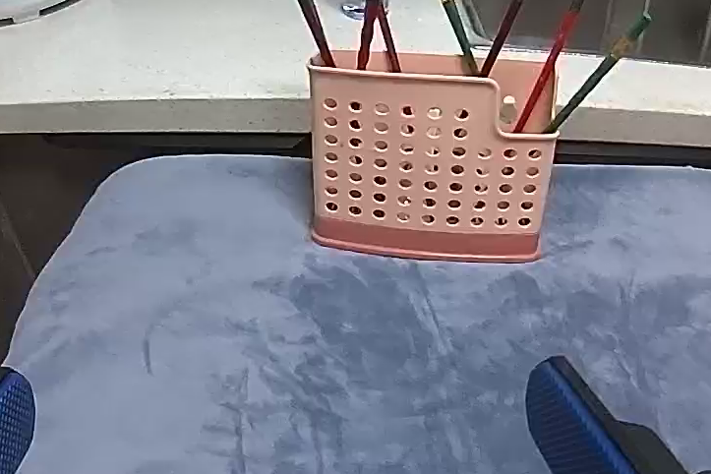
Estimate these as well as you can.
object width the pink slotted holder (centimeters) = 18.0
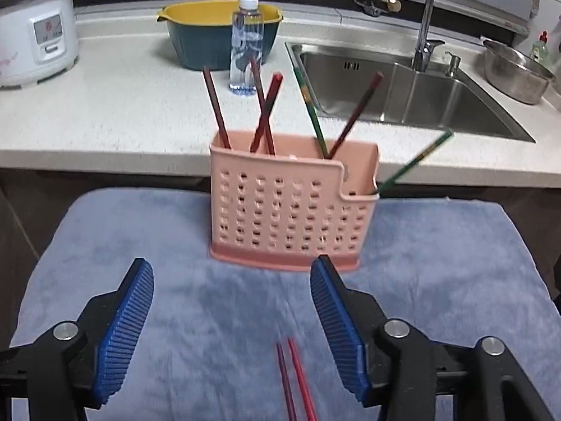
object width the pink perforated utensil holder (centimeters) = 17.9
